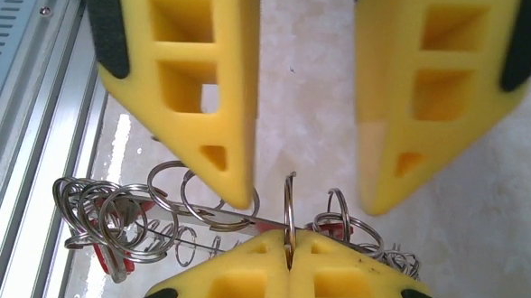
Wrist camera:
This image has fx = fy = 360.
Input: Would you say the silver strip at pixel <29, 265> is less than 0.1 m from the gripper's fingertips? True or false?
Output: False.
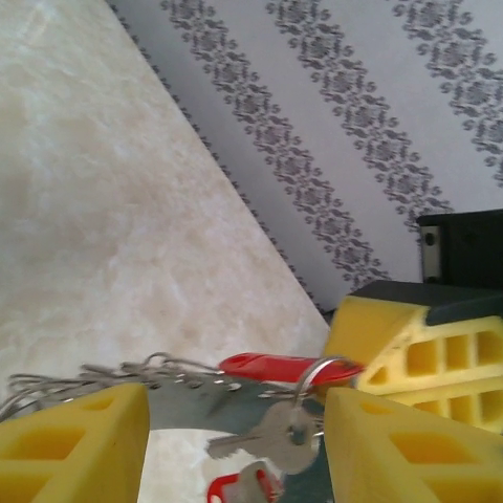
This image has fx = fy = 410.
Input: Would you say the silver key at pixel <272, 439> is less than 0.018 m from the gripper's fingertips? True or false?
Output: False.
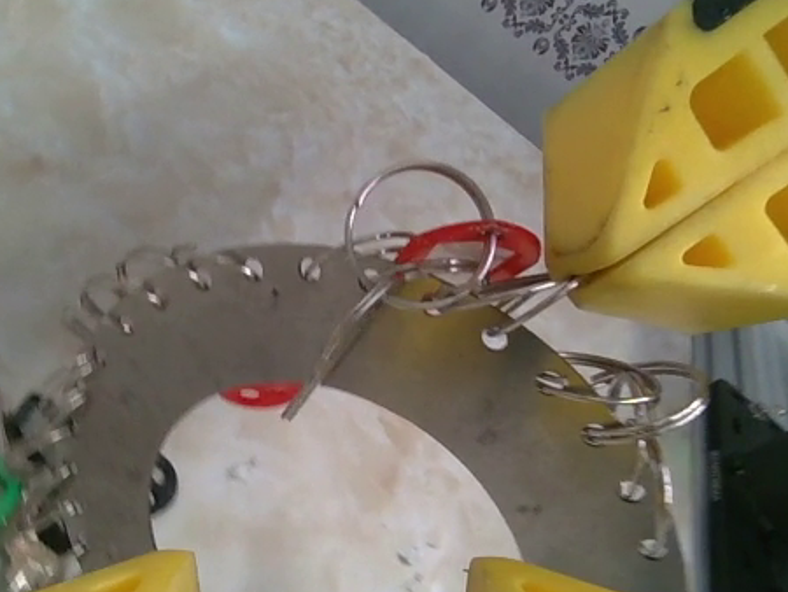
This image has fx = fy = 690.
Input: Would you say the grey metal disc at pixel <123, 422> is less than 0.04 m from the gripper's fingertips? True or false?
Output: False.
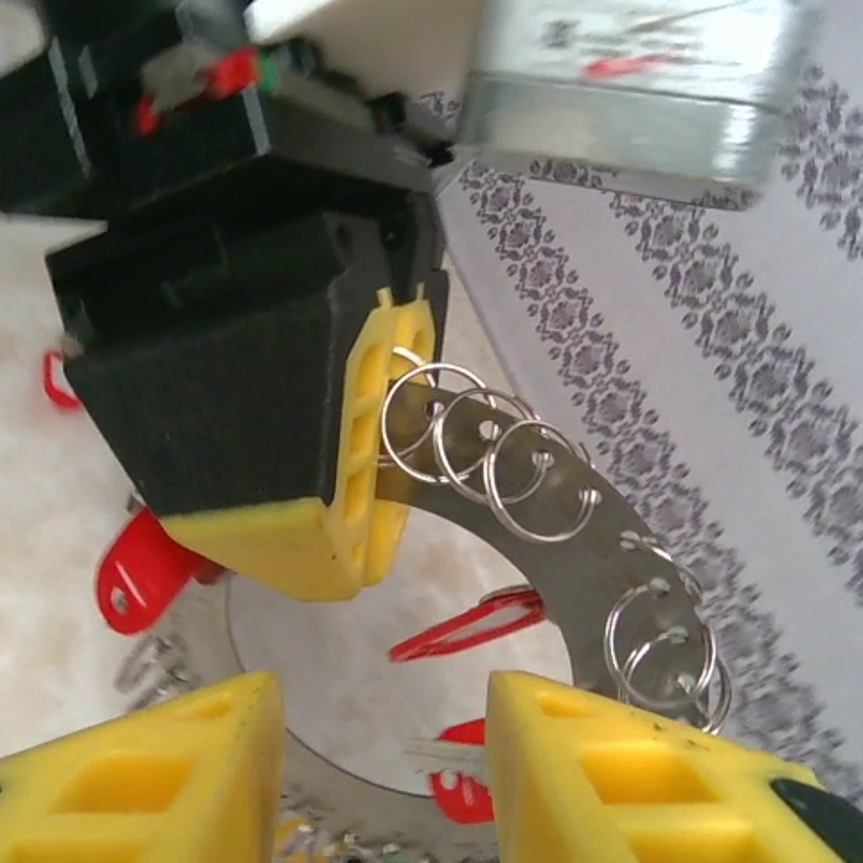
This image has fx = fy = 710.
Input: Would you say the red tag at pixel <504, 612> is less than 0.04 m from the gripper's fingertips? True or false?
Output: False.
